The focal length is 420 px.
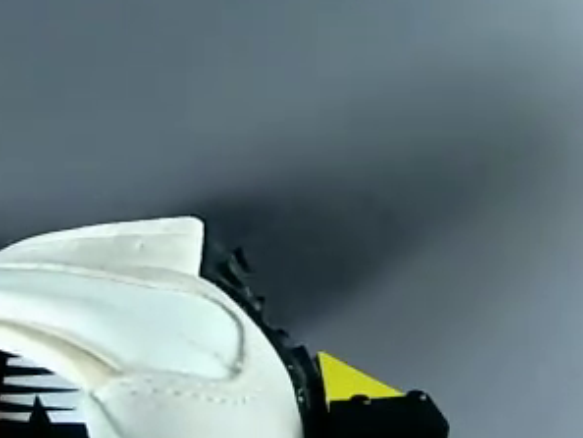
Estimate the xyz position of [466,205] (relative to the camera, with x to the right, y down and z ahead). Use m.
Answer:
(0.124, -0.009, 0.275)

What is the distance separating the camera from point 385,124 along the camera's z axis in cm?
25.9

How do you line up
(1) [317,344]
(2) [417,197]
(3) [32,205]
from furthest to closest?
(2) [417,197] > (1) [317,344] > (3) [32,205]

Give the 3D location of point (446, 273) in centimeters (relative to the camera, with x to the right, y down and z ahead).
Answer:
(10.7, 3.8, 27.0)

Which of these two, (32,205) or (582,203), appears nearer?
(32,205)

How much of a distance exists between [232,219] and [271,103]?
72 mm

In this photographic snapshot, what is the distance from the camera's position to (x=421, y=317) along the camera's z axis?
26.4 centimetres

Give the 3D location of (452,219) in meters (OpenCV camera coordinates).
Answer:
(0.112, 0.001, 0.272)

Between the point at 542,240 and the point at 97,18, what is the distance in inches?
14.47

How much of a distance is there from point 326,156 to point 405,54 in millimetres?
98

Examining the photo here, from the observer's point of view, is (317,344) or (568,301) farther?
(568,301)

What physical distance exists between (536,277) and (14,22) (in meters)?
0.426

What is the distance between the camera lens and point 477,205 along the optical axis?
0.914 ft

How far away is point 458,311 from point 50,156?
284 millimetres

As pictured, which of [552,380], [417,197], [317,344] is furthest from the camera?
[552,380]

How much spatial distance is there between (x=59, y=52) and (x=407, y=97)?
0.741 feet

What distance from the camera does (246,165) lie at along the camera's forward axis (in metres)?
0.234

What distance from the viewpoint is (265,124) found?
23.7 cm

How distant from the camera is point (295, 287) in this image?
0.241 metres

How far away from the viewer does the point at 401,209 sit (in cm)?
26.1

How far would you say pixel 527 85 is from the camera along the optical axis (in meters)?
0.298

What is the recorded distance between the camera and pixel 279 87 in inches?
9.45

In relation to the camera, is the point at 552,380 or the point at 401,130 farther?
the point at 552,380
